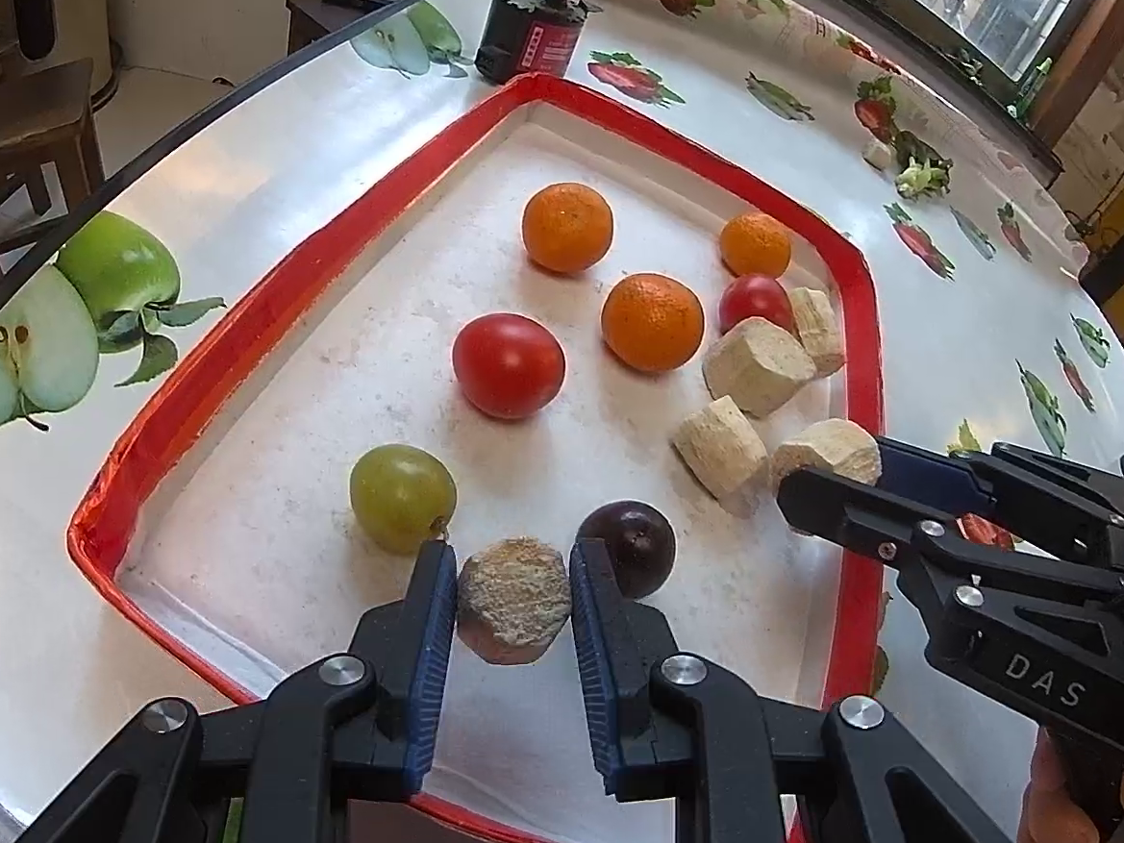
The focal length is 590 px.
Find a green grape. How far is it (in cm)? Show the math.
Location: (403, 497)
Edge pixels: (358, 527), (444, 465)
Size in the image = √((444 - 358)² + (527 - 465)²) = 106 px
Actual size ≈ 2.6 cm
Depth = focal length × actual size / size in the image = 590 × 2.6 / 106 = 14.5 cm
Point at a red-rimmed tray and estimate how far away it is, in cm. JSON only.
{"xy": [309, 255], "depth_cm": 16.9}
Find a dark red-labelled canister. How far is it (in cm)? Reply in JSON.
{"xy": [530, 29], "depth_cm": 29.3}
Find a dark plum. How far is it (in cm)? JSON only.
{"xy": [629, 546], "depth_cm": 14.8}
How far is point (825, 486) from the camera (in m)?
0.145
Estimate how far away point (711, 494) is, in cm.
19.3
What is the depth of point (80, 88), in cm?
68.4
